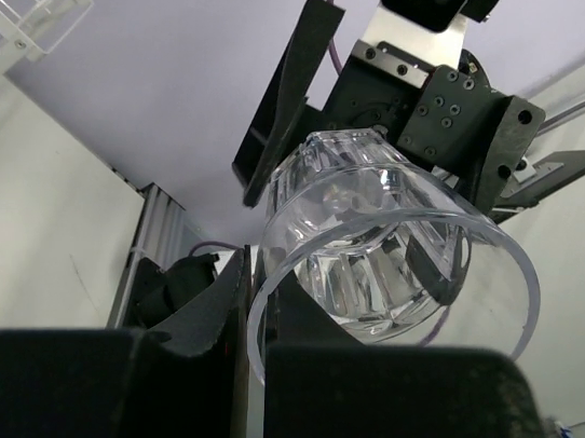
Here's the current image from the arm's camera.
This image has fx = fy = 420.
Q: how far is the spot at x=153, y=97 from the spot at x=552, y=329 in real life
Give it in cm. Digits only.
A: 142.8
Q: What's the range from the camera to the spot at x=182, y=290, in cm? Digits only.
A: 56.8
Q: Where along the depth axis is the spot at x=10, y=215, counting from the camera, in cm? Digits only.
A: 51.4
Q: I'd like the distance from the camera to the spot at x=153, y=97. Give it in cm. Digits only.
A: 70.2
